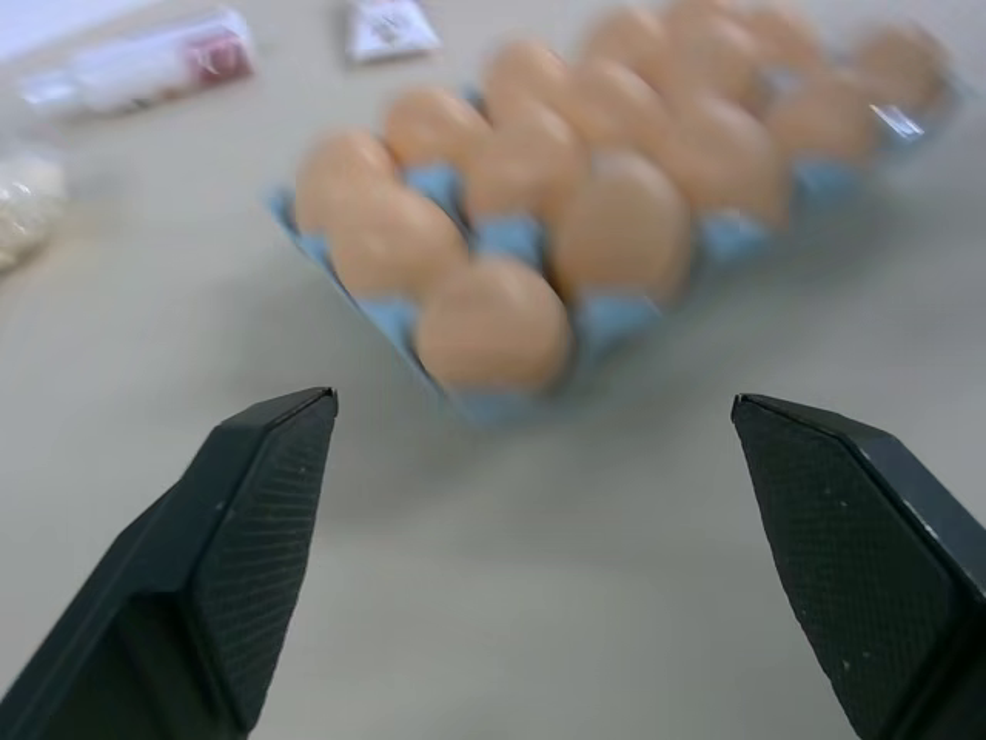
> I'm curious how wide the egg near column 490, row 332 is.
0.039 metres
